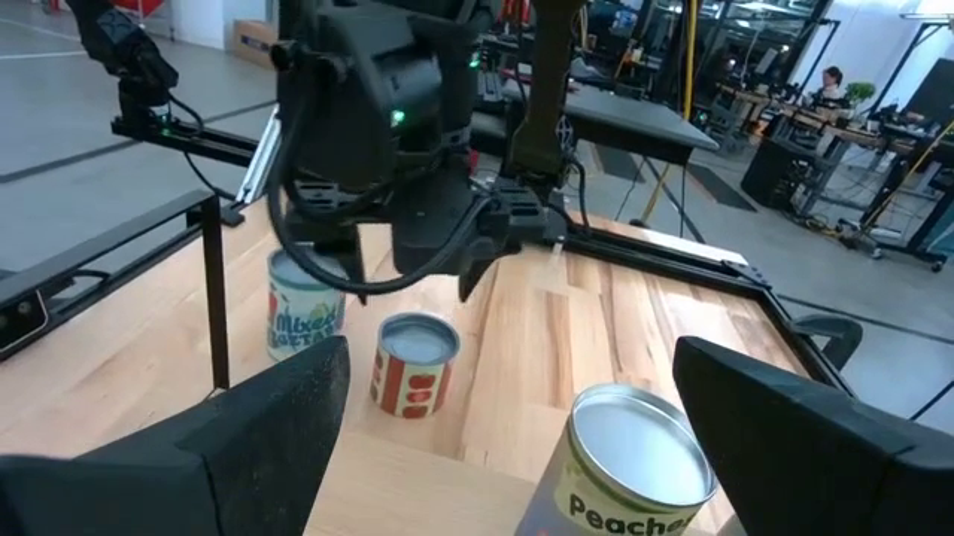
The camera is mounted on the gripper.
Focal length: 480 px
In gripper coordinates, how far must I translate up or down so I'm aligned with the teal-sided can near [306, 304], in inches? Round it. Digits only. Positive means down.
4
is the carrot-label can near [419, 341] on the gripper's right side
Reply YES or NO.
NO
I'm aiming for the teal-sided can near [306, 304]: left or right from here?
left
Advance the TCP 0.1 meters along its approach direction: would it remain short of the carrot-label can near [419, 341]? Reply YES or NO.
YES
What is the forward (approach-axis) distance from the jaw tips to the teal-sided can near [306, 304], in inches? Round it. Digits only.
10
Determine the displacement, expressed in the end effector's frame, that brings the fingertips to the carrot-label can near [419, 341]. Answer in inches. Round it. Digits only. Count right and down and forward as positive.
-2, 5, 10
